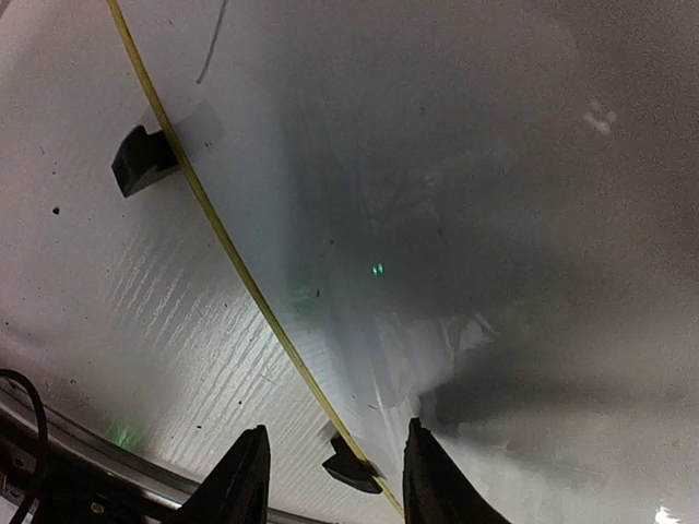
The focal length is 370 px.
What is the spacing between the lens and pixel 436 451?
3.02 inches

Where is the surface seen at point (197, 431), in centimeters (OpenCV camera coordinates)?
(-7.3, 9.0, 16.5)

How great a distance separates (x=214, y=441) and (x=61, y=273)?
0.367 ft

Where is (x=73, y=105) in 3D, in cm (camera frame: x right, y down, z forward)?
(-11.0, -6.2, 11.7)

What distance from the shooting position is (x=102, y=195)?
13.0 cm

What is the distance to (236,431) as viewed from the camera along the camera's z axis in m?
0.169

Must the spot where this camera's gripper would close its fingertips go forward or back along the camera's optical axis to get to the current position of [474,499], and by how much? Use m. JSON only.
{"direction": "back", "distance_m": 0.035}

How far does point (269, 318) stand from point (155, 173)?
0.249 ft

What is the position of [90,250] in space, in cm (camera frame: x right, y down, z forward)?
(-10.6, -0.2, 13.4)

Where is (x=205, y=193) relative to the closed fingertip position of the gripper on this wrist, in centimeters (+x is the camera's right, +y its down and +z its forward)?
(-5.3, -7.6, 4.4)

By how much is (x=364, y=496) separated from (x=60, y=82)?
273 mm

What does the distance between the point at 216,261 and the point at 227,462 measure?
90 millimetres

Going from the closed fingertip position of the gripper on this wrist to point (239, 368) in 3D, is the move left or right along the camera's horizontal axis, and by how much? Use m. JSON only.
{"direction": "left", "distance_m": 0.046}

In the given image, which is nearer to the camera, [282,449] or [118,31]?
[118,31]

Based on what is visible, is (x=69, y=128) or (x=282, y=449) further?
(x=282, y=449)

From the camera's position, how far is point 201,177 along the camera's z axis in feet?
0.442

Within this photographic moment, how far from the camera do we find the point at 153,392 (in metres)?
0.156

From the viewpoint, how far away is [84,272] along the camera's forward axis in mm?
136

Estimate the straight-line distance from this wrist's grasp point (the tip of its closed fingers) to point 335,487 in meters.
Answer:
0.131

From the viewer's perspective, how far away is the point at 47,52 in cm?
10.8

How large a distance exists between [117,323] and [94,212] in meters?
0.050

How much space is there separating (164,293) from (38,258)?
65mm

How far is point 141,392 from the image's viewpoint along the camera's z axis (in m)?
0.155

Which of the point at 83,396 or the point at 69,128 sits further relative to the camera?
the point at 83,396

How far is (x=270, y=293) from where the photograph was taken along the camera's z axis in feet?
0.487
